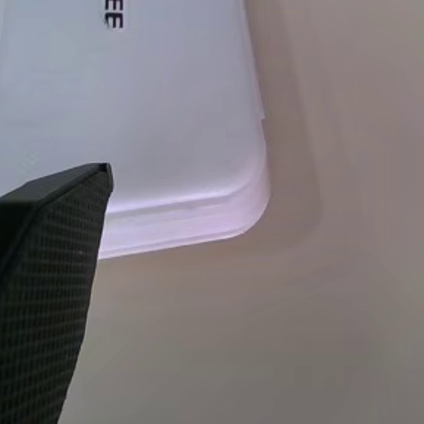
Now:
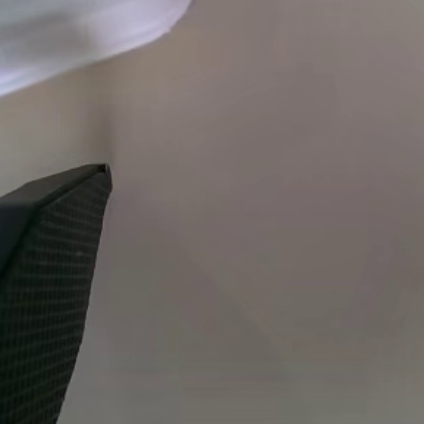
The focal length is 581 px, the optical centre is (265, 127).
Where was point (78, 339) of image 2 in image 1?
on the gripper
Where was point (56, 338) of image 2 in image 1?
on the gripper
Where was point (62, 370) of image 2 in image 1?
on the gripper
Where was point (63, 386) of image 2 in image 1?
on the gripper
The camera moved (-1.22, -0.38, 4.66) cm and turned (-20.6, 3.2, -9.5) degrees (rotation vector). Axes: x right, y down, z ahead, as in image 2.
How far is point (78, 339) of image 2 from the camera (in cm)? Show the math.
Same point in image 1: it moves with the camera, so can't triangulate
Estimated depth ≈ 8.6 cm
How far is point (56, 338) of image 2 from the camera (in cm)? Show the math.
Same point in image 1: it moves with the camera, so can't triangulate
Estimated depth ≈ 7.5 cm
